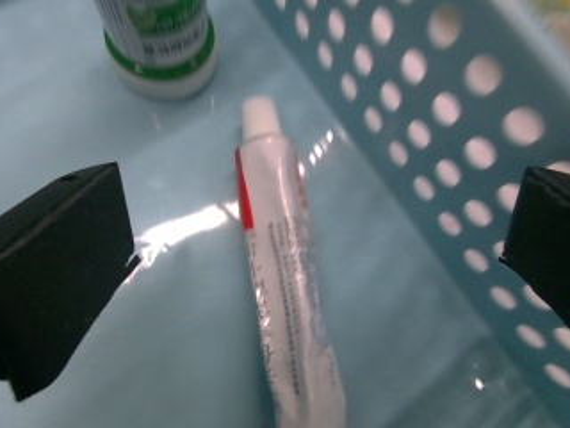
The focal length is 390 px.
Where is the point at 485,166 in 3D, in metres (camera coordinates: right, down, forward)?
(0.054, -0.013, 0.103)

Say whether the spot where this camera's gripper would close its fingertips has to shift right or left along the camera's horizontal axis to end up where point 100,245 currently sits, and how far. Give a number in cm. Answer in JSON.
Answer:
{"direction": "left", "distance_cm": 4.2}

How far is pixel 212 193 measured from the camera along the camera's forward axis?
146 mm

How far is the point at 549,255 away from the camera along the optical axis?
0.07m

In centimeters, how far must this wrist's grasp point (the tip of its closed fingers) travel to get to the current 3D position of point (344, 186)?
4.8

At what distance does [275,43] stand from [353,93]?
1.89 inches

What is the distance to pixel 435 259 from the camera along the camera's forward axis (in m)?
0.15

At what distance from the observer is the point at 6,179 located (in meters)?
0.14

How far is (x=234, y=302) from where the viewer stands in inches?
5.46

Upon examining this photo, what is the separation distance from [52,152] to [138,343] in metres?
0.08

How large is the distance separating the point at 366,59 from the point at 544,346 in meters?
0.11

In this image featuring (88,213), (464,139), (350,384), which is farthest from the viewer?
(350,384)

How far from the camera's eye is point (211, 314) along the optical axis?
137mm

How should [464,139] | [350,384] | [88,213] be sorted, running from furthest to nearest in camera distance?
[350,384], [464,139], [88,213]

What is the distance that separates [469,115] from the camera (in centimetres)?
9.8

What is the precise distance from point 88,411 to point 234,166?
97mm

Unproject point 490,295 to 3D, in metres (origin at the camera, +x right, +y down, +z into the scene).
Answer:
(0.070, 0.028, 0.130)

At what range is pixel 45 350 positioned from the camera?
64 mm

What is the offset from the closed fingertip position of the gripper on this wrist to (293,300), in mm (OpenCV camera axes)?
(-4, 31, 12)

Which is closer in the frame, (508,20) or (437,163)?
(508,20)

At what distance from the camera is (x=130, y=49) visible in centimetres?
12.7

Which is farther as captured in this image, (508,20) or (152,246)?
(152,246)

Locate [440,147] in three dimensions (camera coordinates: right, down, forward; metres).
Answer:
(0.046, -0.020, 0.114)

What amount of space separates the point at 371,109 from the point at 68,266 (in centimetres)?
10.4

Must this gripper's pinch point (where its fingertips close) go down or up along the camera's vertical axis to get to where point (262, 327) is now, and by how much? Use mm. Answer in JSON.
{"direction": "down", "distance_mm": 40}

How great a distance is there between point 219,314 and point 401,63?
101 mm

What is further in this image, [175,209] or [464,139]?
[175,209]
